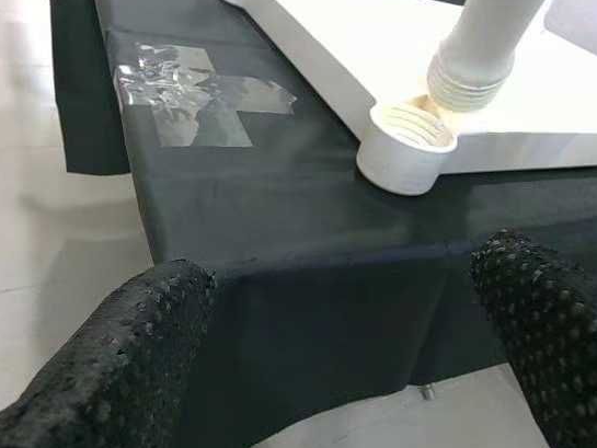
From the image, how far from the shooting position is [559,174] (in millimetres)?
379

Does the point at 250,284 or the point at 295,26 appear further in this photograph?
the point at 295,26

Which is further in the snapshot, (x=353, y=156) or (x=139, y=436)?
(x=353, y=156)

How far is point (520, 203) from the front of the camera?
1.042 ft

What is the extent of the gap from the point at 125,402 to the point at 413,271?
0.201 m

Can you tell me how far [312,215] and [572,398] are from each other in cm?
18.7

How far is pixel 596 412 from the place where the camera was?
62 mm

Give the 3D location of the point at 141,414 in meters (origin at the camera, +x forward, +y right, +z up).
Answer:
(0.068, -0.024, -0.029)

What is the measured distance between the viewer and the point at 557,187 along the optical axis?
0.356 meters

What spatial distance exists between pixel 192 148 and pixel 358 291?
0.428 ft

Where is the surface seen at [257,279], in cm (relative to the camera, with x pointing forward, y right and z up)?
(20.9, -1.9, -2.6)

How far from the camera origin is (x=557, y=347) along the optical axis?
2.80 inches

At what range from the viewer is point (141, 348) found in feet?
0.223

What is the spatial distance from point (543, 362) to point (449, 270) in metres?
0.185

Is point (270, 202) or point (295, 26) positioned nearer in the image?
point (270, 202)

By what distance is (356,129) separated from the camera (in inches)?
12.93

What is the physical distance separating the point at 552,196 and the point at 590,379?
0.321 m

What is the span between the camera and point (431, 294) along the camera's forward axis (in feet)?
0.856

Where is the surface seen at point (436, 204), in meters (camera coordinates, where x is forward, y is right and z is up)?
(0.287, 0.089, 0.013)

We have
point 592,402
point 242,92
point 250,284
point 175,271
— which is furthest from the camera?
point 242,92

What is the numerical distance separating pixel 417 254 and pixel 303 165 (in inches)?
3.69

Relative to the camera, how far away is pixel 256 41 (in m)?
0.452

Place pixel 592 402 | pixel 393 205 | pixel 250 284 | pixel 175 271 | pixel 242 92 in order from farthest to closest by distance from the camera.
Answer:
pixel 242 92 > pixel 393 205 > pixel 250 284 > pixel 175 271 > pixel 592 402
